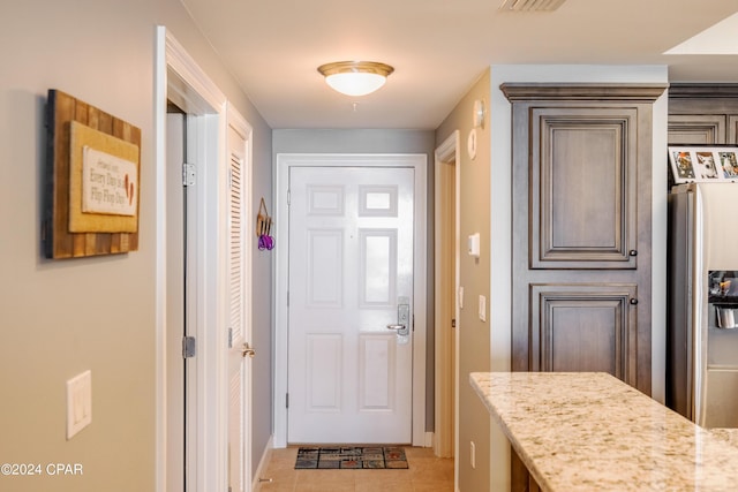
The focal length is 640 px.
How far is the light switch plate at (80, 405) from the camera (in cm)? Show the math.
Opposite edges: (90, 370), (67, 439)
Actual size ≈ 14.6 cm
Size in the image = sqrt((90 - 67)^2 + (439 - 370)^2) = 73 px
Distance = focal length * actual size / size in the image = 640 * 14.6 / 73 = 128.0 cm
